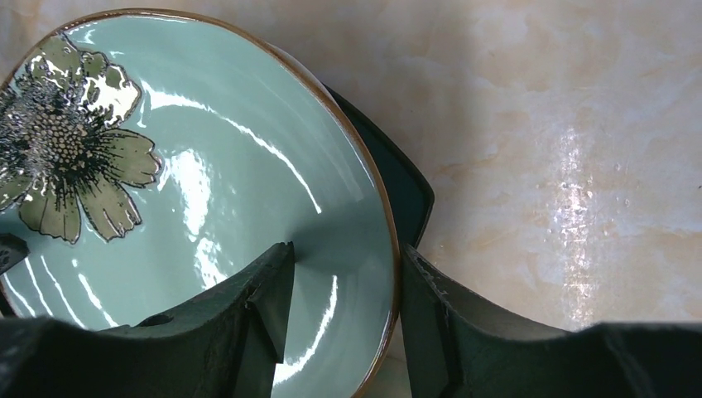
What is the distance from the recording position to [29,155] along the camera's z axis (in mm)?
162

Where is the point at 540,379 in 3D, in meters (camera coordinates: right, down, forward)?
(0.024, 0.023, 0.045)

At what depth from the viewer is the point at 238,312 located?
81 millimetres

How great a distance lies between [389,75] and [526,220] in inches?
3.91

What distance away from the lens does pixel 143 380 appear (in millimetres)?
49

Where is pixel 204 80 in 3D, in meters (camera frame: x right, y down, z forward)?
(-0.056, -0.046, 0.136)

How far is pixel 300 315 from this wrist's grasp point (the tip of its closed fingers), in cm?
3.4

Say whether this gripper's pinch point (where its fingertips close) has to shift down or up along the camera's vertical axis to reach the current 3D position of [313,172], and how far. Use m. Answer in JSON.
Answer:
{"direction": "up", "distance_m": 0.031}

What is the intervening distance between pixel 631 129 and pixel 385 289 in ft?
0.416

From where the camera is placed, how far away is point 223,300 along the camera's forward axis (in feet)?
0.280

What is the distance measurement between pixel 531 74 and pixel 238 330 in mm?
160

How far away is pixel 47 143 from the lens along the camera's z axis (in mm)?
160

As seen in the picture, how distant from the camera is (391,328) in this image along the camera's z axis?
0.457ft

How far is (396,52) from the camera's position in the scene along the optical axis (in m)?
0.180

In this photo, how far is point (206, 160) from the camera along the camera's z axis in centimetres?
15.2

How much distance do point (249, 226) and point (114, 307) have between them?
0.317 feet

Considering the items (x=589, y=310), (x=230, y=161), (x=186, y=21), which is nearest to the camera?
(x=186, y=21)

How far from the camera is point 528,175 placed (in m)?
0.171

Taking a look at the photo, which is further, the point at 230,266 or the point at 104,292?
the point at 104,292

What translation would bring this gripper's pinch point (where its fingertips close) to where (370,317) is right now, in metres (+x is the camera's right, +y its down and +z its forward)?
(0.012, 0.025, -0.008)

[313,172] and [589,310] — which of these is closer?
[313,172]

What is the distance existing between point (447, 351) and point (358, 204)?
0.220 ft

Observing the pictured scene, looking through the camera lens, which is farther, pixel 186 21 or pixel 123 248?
pixel 123 248

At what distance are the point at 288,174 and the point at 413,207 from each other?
6.1 cm

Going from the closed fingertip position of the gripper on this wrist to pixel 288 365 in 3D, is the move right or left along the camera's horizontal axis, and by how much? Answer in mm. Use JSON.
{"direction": "left", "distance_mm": 24}

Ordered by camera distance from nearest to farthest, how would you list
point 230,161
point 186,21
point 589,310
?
point 186,21
point 230,161
point 589,310

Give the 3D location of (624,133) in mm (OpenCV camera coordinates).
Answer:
(119, -30, 154)
